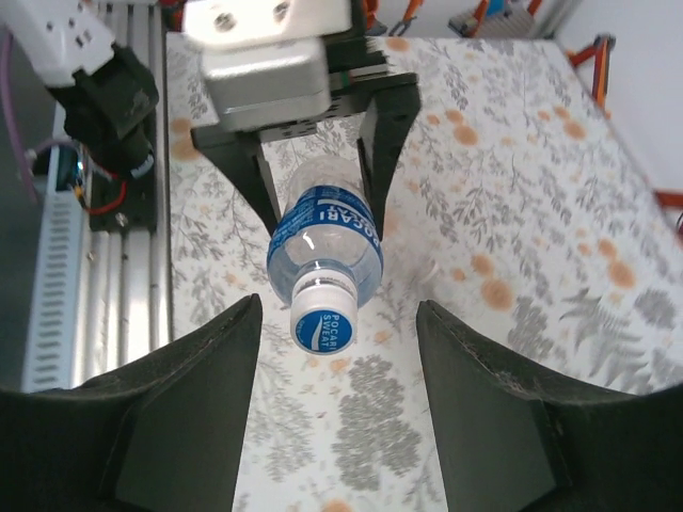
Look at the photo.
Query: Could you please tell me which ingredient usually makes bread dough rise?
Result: Yeast, usually.
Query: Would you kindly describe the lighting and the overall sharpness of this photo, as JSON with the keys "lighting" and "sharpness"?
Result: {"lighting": "bright enough to see clearly", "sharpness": "fairly clear overall, with some softness in places"}
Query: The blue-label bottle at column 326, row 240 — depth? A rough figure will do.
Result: 8 inches
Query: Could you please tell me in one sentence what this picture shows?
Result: A robot gripper is holding a clear plastic bottle with a blue label and a white cap above a surface with a leafy, spotted pattern.
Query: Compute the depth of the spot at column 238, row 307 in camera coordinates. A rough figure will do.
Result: 5 inches
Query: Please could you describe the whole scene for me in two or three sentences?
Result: The view looks past two dark gripper fingers at the bottom edge towards a table covered in a pale pattern of grey leaves and orange spots. Another robot gripper, with dark jaws and light grey parts, holds a clear bottle with a blue label near the middle. Metal rails and more robotic parts with wires are on the left, and some orange chair-like frames are visible near the top and right edges.
